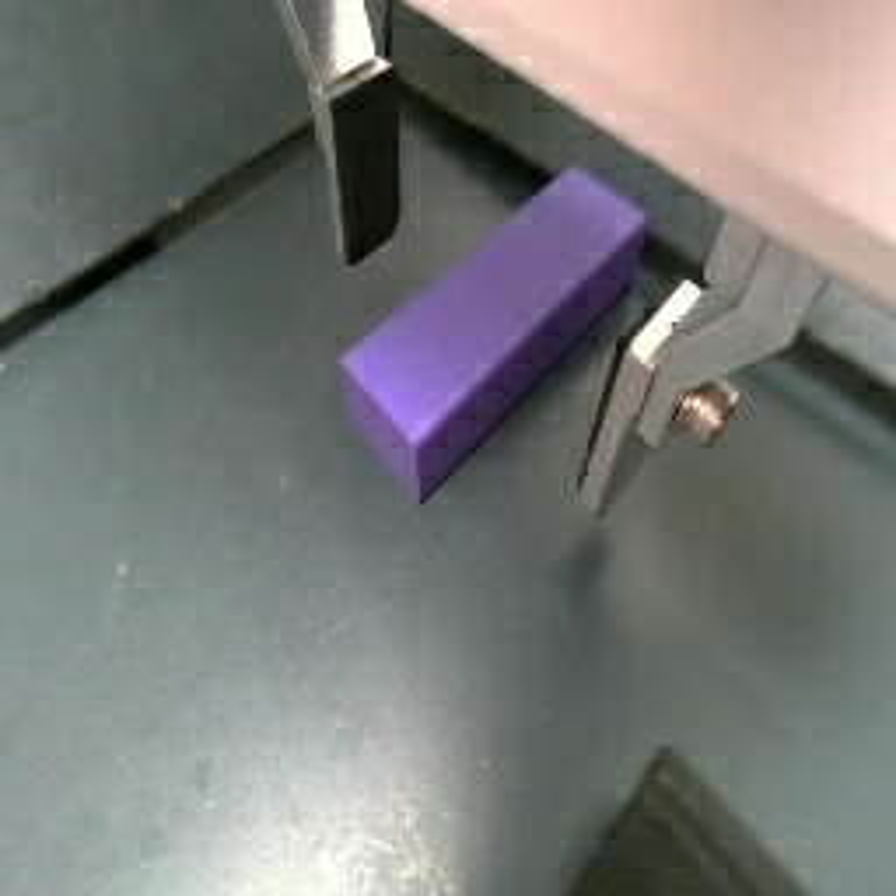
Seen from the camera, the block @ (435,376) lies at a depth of 15 cm.
